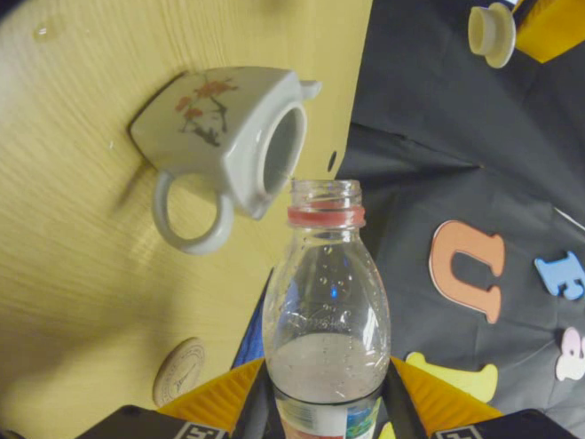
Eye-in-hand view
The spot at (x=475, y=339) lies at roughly 59 centimeters from the camera.
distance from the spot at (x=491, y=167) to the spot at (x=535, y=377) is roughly 77 centimeters
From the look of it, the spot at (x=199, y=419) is 8 centimeters from the camera.
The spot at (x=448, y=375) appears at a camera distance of 53 centimeters.
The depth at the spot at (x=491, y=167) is 81 centimeters.
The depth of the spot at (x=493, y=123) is 77 centimeters.
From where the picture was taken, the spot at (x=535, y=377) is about 48 centimeters away.
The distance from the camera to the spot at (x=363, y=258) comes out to 11 centimeters.
